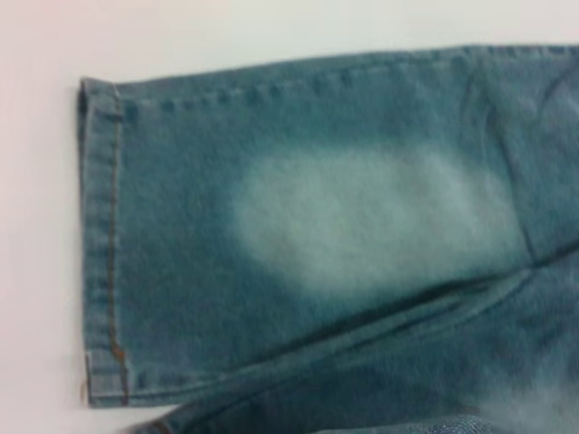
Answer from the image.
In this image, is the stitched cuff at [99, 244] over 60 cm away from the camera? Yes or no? No.
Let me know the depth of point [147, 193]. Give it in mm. Approx. 311 mm.
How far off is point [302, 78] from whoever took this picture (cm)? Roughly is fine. Approx. 37 cm.
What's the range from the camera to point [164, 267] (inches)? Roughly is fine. Approx. 12 in.
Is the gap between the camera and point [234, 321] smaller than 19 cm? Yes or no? No.
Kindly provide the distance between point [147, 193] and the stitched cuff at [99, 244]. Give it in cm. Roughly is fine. Approx. 4 cm.
